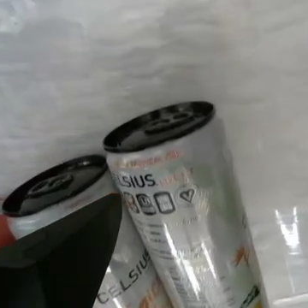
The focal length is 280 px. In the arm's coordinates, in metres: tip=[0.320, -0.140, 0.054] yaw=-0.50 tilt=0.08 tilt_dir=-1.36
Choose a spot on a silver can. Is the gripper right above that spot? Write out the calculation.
Silver can: at (182, 213)
Spot straight below the gripper: (211, 193)
Gap right in the picture: about -0.012 m
Gap up in the picture: about -0.007 m
Picture right, in the arm's axes = (cos(yaw), sin(yaw)) = (cos(-0.50), sin(-0.50)) = (0.878, -0.479)
Picture up, in the arm's axes = (-sin(yaw), cos(yaw)) = (0.479, 0.878)
Move = gap right * picture right + gap up * picture up = -0.012 * (0.878, -0.479) + (-0.007) * (0.479, 0.878) = (-0.014, 0.000) m
Goal = tip + move = (0.320, -0.140) + (-0.014, 0.000) = (0.306, -0.140) m
Distance to move = sqrt((-0.014)^2 + 0.000^2) = 0.014 m
Lined up (within 0.02 m)? 0.014 < 0.02, so yes
